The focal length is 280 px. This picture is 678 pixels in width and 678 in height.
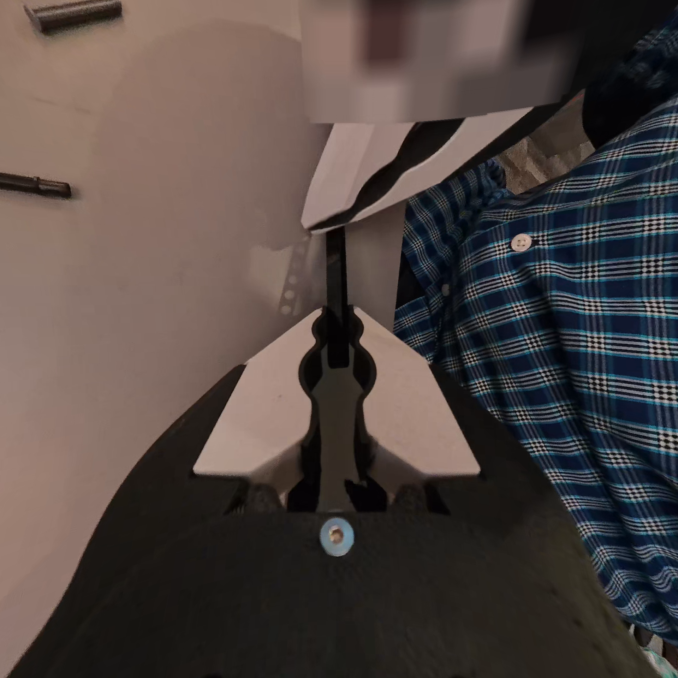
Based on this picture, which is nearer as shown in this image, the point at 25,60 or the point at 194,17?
the point at 25,60

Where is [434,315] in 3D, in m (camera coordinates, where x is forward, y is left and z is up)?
(0.240, -0.080, 0.020)

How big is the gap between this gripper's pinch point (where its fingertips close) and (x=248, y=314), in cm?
4.6

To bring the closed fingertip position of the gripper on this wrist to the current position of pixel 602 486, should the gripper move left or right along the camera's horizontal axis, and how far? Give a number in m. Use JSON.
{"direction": "right", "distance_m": 0.144}

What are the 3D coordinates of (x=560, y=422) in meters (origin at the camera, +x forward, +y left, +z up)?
(0.158, -0.123, -0.046)

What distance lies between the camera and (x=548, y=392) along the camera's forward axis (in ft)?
0.523

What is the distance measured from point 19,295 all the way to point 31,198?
3.4cm

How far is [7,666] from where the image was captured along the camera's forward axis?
0.094 meters

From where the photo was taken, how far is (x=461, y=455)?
2.63 inches

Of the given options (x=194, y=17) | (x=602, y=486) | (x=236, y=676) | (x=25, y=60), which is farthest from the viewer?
(x=602, y=486)

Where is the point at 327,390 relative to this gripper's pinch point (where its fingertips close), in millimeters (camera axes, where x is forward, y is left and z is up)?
(15, 7, -45)

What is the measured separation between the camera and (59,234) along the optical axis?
0.333ft

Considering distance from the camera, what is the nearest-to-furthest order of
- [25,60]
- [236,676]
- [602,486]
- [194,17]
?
1. [236,676]
2. [25,60]
3. [194,17]
4. [602,486]

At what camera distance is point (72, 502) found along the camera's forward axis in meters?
0.104

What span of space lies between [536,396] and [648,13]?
0.152 metres

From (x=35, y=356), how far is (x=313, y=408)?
0.100 metres

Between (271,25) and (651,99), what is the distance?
25.6cm

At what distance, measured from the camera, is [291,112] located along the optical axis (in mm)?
152

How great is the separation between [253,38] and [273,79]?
0.71 inches

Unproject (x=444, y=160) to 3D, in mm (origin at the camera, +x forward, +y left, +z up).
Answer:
(119, -44, 75)

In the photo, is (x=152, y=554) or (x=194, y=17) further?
(x=194, y=17)

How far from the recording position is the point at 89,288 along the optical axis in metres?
0.106

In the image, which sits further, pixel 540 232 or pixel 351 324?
pixel 540 232

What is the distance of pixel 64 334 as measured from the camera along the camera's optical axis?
0.102 meters

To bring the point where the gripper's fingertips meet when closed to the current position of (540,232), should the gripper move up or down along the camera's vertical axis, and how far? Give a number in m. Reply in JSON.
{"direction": "up", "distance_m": 0.046}

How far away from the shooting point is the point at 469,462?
0.065 meters
